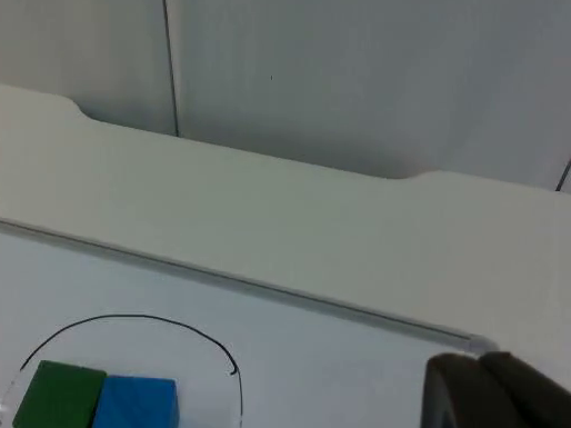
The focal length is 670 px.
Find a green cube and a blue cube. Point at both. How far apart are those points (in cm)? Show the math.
Green cube: at (53, 417), depth ~ 44.2 cm
Blue cube: at (134, 425), depth ~ 43.5 cm
Gap across the image ~ 5.3 cm
Depth gap = 44.2 - 43.5 = 0.7 cm
Distance = sqrt(gap across the image**2 + depth gap**2) = sqrt(5.3**2 + 0.7**2) = 5.3 cm
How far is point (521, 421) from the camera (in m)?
0.094
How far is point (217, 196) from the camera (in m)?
0.663
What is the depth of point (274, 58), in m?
0.659
